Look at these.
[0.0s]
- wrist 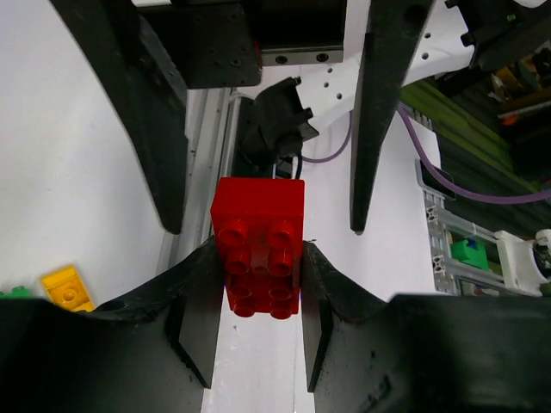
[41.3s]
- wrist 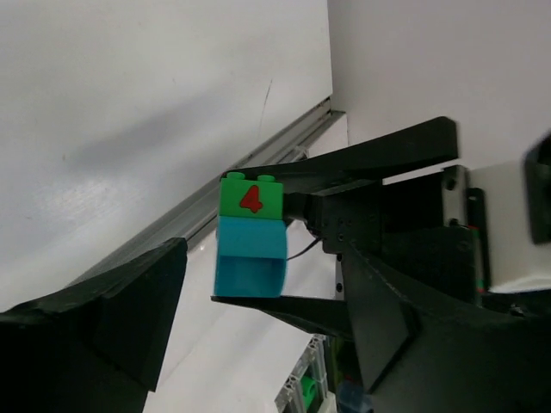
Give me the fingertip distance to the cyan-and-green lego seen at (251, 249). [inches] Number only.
0.4
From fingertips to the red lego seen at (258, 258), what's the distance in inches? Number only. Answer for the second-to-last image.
0.9
